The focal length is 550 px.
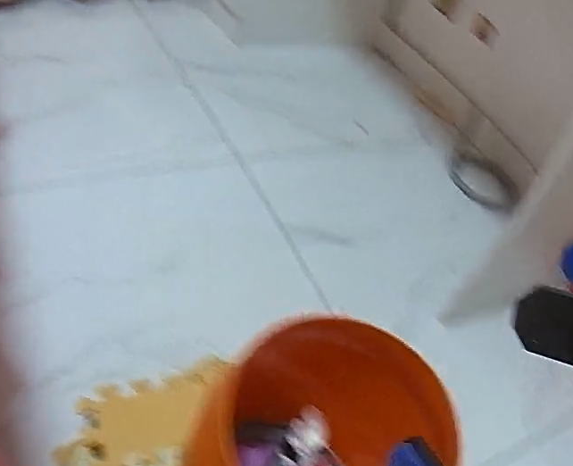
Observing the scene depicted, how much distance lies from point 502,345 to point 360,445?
0.55 m

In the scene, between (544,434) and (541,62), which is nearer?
(544,434)

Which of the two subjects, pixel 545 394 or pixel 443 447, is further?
pixel 545 394

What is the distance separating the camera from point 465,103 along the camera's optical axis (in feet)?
5.15

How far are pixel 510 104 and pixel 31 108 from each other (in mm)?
1262

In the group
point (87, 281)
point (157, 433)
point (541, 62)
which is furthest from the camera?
point (541, 62)

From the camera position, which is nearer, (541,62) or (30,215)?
(30,215)

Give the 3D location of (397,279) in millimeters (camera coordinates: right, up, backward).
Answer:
(222, -88, -1076)

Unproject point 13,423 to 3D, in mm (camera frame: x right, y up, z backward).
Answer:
(-378, -265, -668)

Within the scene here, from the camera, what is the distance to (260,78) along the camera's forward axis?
1.49 meters

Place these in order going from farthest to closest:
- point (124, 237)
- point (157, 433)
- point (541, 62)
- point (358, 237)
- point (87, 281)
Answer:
point (541, 62)
point (358, 237)
point (124, 237)
point (87, 281)
point (157, 433)

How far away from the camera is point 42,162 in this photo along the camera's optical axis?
3.432 ft

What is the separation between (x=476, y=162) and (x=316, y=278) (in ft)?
2.36

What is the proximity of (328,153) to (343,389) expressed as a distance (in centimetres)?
80.5

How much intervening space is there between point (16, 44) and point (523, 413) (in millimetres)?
1544

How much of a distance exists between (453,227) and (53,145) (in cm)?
91.1

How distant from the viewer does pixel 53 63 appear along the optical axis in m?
1.32

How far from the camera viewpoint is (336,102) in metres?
1.50

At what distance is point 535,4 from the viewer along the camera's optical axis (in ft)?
4.24

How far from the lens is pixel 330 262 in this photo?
106.0 cm

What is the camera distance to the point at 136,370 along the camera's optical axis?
2.587 feet

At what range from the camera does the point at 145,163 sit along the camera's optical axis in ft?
3.68

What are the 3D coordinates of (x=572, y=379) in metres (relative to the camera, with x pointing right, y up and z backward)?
(0.624, -0.280, -1.029)
